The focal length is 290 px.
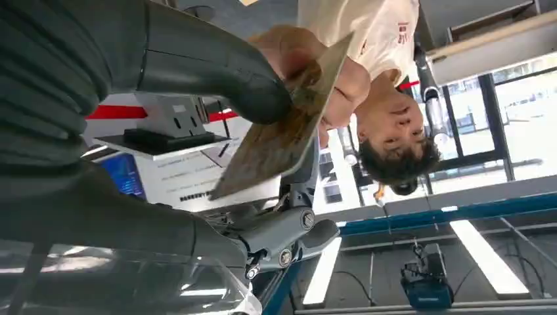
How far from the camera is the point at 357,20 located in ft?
2.444

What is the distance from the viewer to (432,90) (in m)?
1.725
